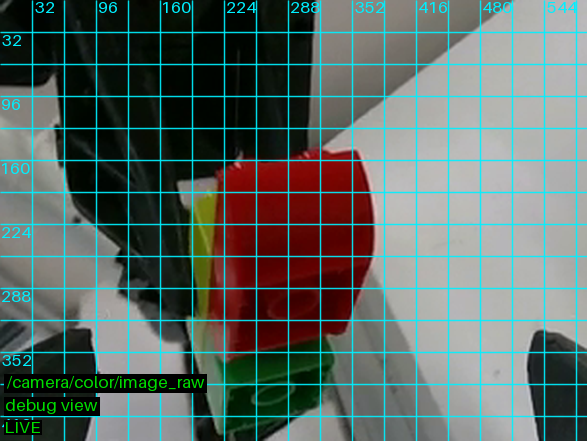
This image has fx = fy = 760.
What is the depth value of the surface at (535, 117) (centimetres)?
About 62.5cm.
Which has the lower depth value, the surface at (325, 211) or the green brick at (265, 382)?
The surface at (325, 211).
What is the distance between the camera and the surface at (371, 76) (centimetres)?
About 86.1cm.
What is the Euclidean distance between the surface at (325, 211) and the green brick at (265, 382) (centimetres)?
About 6.5cm.
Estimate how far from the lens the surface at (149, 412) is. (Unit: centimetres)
About 69.3cm.
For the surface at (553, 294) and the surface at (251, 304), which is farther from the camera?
The surface at (553, 294).
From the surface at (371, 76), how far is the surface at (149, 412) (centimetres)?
About 43.7cm.
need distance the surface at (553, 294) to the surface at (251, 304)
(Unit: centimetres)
About 36.6cm.
